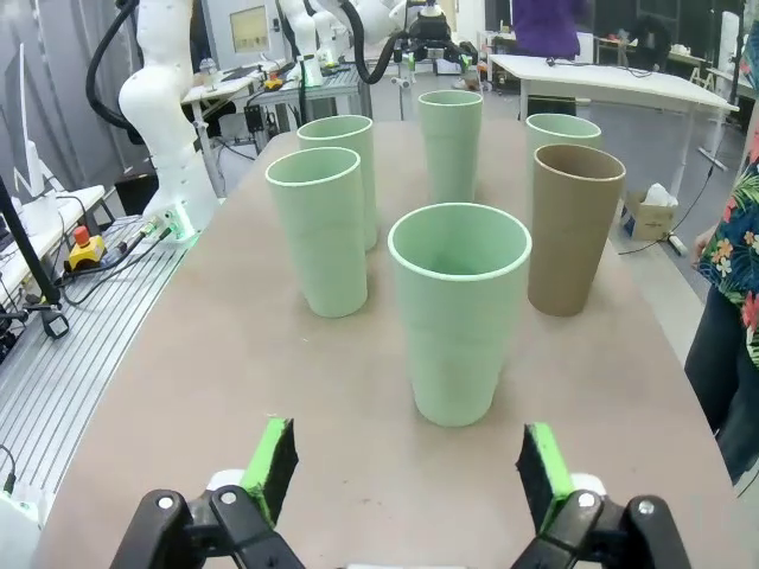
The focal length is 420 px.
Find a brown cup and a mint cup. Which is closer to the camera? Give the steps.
Brown cup: pixel (562, 212), depth ≈ 34.0 cm
Mint cup: pixel (459, 254), depth ≈ 30.7 cm
Depths: 30.7 < 34.0
Closer: mint cup
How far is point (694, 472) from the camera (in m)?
0.260
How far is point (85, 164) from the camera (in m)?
3.640
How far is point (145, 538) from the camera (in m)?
0.070
